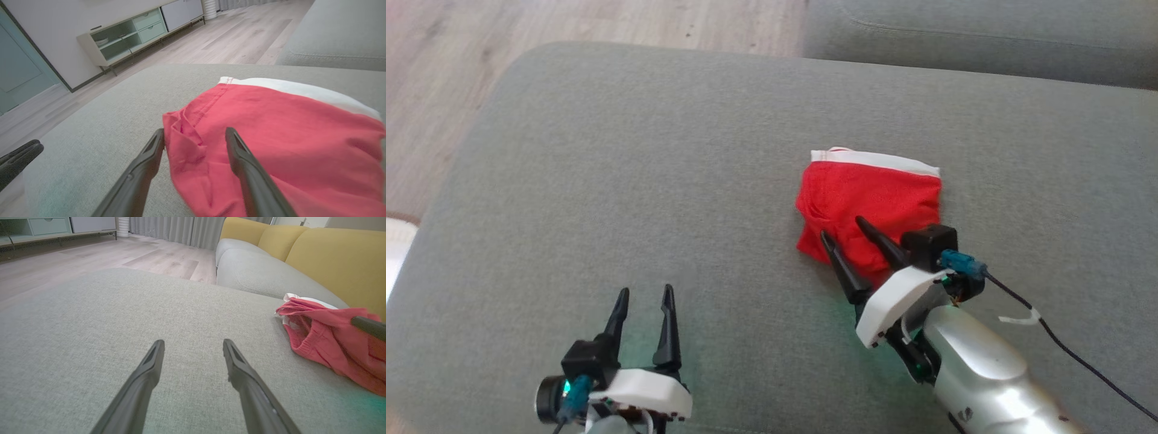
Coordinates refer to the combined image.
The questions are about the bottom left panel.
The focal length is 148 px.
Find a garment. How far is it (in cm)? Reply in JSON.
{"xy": [328, 337], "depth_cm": 18.8}
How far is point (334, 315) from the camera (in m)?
0.181
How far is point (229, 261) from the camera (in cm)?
97.7
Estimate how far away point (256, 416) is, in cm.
6.1
